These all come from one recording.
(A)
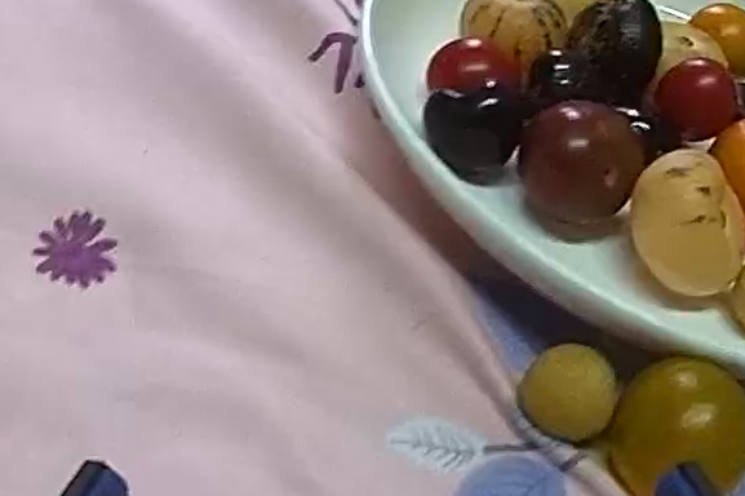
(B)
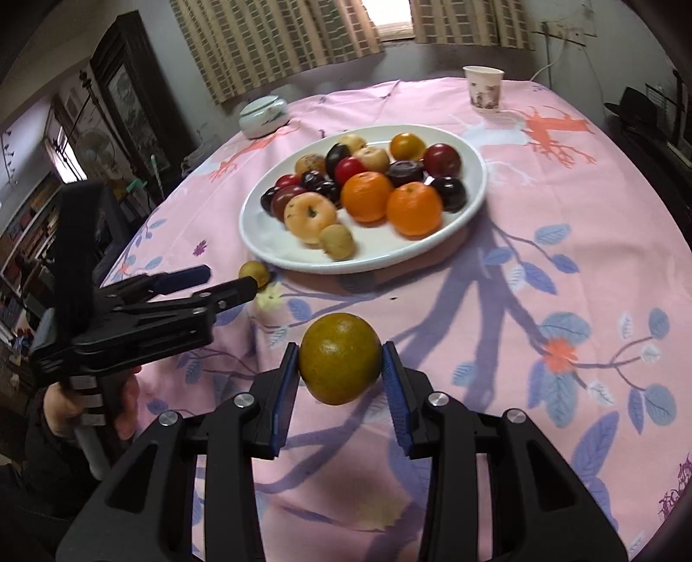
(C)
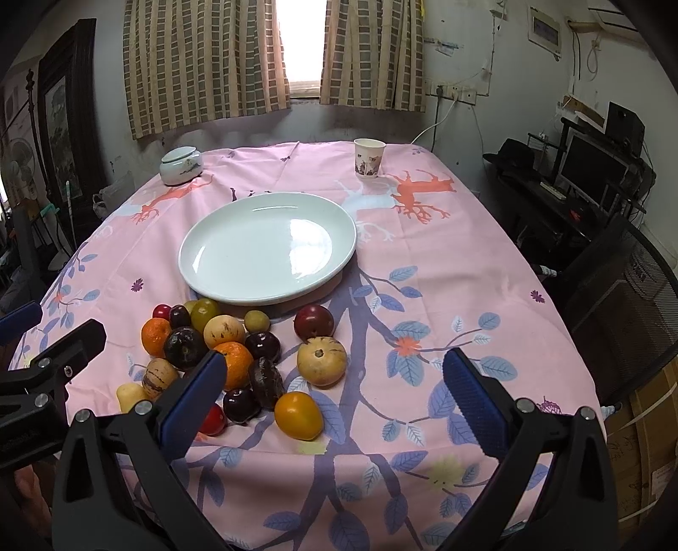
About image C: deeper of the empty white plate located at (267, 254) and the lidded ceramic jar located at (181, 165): The lidded ceramic jar
